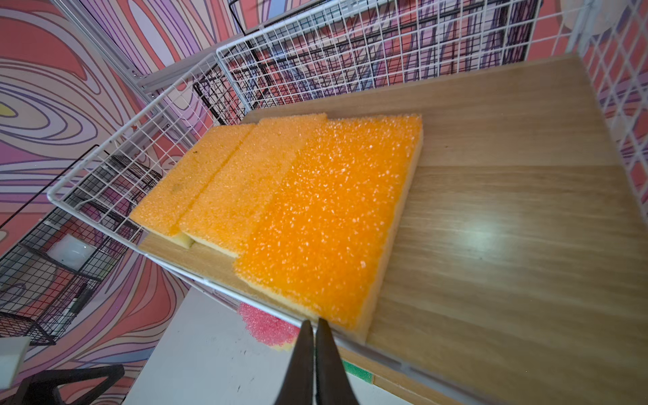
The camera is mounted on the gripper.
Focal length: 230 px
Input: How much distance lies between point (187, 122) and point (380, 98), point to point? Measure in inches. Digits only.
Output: 27.5
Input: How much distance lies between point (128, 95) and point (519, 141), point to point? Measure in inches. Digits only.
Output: 32.7
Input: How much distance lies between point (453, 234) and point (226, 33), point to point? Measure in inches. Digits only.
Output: 21.2
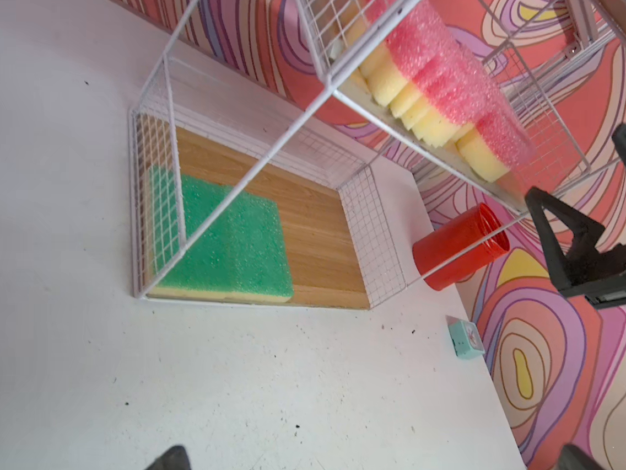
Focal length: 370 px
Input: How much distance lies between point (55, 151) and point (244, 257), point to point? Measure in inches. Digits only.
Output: 6.8
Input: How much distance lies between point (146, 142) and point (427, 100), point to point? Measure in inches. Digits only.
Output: 12.0
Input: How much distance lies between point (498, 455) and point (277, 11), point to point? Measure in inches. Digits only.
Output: 29.4
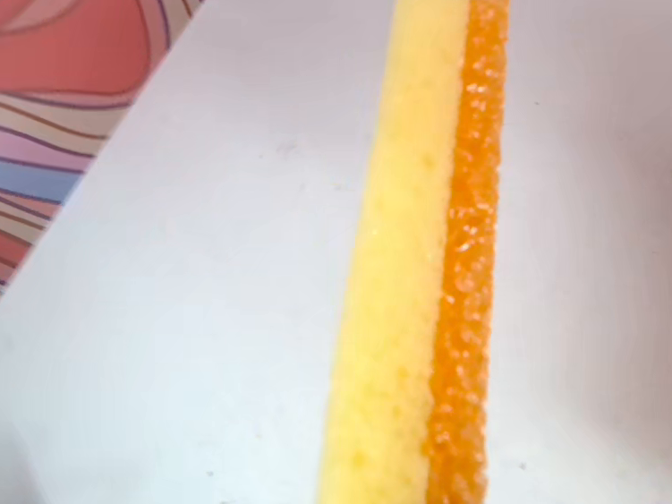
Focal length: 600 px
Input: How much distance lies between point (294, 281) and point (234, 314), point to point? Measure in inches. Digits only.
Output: 1.7
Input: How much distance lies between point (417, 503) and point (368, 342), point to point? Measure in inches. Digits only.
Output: 0.9
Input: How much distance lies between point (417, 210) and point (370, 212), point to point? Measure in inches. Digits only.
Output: 0.3
